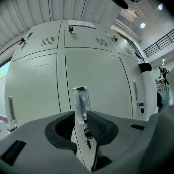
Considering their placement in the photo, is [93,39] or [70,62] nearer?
[70,62]

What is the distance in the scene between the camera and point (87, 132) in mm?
145

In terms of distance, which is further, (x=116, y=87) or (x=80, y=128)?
(x=116, y=87)

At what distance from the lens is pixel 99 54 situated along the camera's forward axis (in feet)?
0.713

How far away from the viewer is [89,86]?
0.178m

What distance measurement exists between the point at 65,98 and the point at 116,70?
252 millimetres

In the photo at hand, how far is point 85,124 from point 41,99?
0.169 meters

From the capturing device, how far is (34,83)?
0.125 metres

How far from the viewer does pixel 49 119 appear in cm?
5.9

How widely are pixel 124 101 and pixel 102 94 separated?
13.0 centimetres

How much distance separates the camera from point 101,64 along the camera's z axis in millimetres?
210

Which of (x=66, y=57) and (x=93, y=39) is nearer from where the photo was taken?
(x=66, y=57)

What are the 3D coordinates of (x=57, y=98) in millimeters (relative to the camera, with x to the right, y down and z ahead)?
(-91, 35, 143)

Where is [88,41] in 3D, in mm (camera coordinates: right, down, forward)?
(12, -236, 217)

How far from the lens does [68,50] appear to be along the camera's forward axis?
0.178 metres

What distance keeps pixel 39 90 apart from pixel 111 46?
0.436 meters

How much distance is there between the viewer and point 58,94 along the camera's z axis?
0.145 meters
